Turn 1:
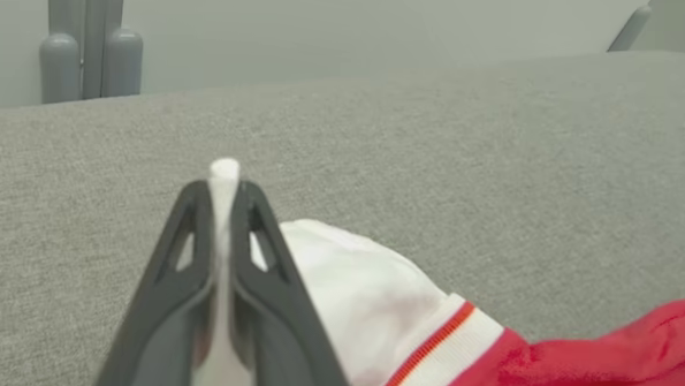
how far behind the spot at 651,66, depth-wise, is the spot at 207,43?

8.6 cm

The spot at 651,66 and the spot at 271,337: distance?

56.1 cm

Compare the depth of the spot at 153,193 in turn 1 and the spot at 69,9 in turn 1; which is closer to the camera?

the spot at 153,193 in turn 1

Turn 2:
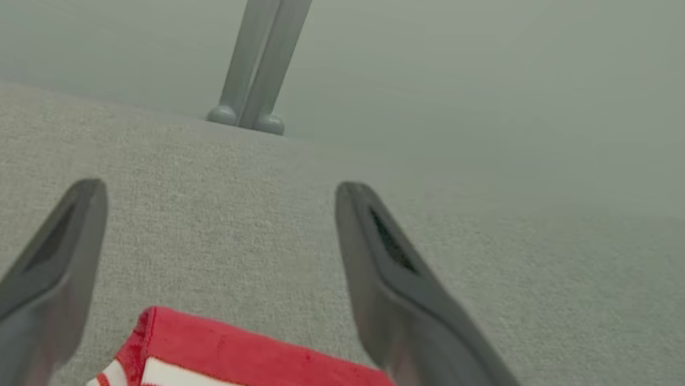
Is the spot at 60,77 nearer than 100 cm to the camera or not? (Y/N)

Y

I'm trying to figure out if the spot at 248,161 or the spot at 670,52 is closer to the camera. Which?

the spot at 248,161

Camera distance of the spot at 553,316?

35.9 cm

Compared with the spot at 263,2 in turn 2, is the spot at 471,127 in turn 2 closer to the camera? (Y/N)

N

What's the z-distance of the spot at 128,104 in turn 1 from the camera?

28.0 cm

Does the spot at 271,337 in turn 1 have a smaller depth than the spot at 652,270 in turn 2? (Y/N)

Y

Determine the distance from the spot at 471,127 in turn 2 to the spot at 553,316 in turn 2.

54.6 cm

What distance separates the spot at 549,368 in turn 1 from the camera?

20.6 cm

